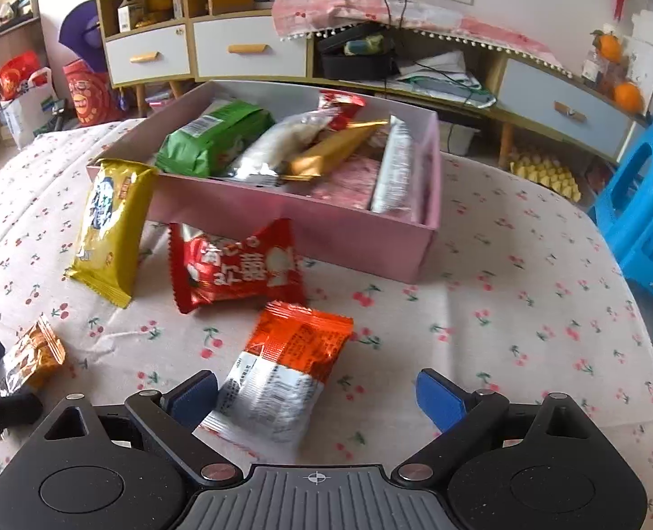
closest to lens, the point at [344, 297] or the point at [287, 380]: The point at [287, 380]
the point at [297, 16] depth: 0.739 m
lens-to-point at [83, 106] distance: 1.055 m
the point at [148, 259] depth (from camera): 0.203 m
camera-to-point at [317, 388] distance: 0.129 m
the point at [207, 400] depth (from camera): 0.110 m
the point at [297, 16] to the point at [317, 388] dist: 0.958 m
